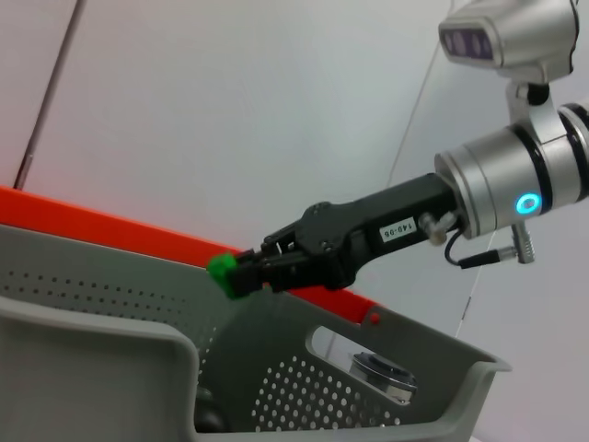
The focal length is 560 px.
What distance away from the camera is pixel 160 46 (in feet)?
1.397

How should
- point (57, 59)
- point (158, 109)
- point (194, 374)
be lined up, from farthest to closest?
point (158, 109) → point (57, 59) → point (194, 374)

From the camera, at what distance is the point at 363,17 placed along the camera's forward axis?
57.5 centimetres

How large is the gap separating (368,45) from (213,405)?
39.0cm

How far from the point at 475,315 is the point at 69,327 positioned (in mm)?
914

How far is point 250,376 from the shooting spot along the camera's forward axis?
50.9 cm

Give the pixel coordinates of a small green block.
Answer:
(222, 273)

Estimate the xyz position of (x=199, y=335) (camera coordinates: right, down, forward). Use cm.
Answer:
(-7.9, 9.8, 49.3)

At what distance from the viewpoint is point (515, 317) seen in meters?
0.923

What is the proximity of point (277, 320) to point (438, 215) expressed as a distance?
0.668 ft

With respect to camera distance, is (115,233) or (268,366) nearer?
(115,233)

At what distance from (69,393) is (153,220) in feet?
1.026

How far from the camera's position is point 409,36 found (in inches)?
25.15

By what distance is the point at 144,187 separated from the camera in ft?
1.467

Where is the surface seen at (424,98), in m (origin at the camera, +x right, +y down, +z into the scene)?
(0.167, -0.155, 0.694)

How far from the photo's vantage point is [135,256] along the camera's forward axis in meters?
0.439

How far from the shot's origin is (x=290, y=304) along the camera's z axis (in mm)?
512

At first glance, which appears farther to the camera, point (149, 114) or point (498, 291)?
point (498, 291)
